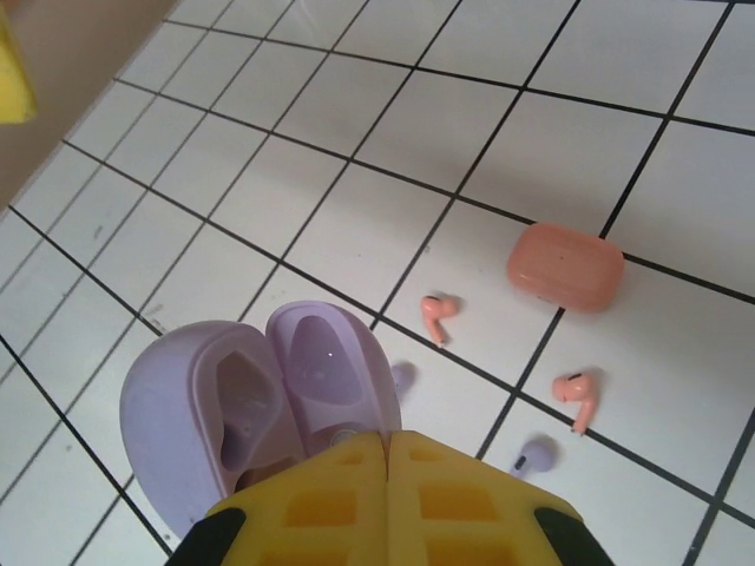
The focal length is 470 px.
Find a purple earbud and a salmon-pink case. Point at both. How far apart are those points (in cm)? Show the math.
Purple earbud: at (536, 456), depth ≈ 24.0 cm
Salmon-pink case: at (559, 264), depth ≈ 25.9 cm
Offset in the image plane ≈ 10.2 cm
Depth offset = 25.9 − 24.0 = 1.9 cm
Total distance = √(offset in the image plane² + depth offset²) = √(10.2² + 1.9²) = 10.4 cm
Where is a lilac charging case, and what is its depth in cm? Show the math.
Pixel: (227, 403)
Edge pixels: (129, 457), (374, 338)
Apparent size = √((374 − 129)² + (457 − 338)²) = 272 px
True size ≈ 5.1 cm
Distance from the camera = focal length × true size / apparent size = 470 × 5.1 / 272 = 8.8 cm
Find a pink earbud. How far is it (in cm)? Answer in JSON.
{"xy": [575, 388], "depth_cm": 23.9}
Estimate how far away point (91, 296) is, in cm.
42.8
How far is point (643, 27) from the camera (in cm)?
32.6
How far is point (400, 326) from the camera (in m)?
0.302
